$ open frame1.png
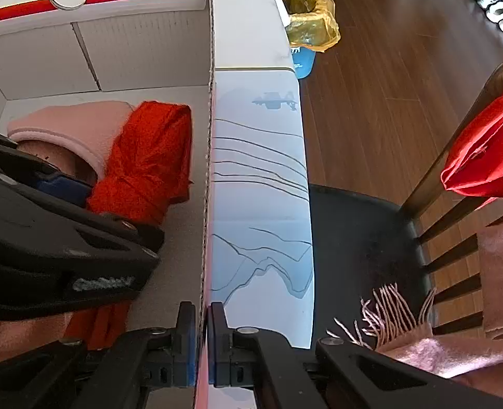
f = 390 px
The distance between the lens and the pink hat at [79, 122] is 23.8 centimetres.
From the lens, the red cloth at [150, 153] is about 20.2 centimetres away.
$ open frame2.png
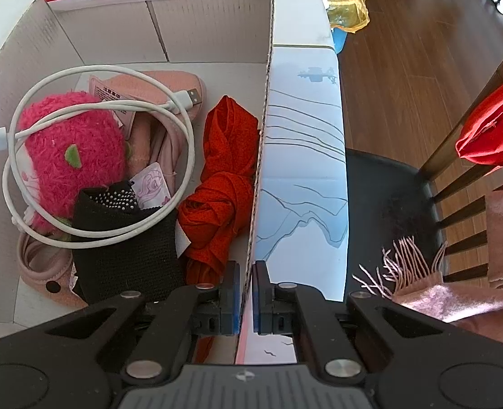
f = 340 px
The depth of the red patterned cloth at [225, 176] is 22.3 centimetres.
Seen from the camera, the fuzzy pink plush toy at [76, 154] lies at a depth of 18.0 centimetres.
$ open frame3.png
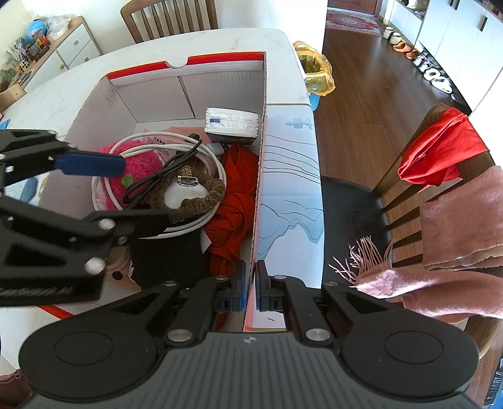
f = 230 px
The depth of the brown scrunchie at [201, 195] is 20.7 centimetres.
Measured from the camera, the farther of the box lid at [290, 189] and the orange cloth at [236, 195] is the box lid.
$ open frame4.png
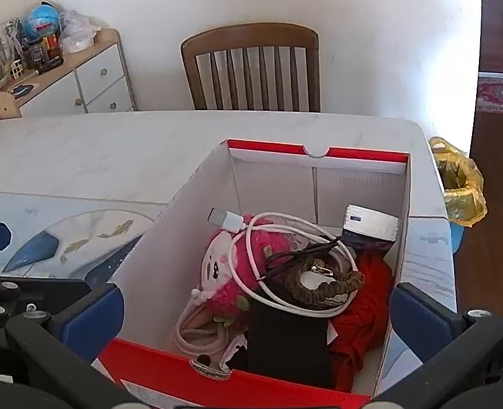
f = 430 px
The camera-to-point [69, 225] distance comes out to 60.2 centimetres.
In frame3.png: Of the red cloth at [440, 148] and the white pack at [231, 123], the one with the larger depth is the red cloth.
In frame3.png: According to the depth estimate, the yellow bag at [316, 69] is 107.7 centimetres from the camera.
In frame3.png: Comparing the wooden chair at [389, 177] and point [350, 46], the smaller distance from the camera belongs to the wooden chair at [389, 177].
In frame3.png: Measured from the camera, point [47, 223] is 6.8 centimetres away.
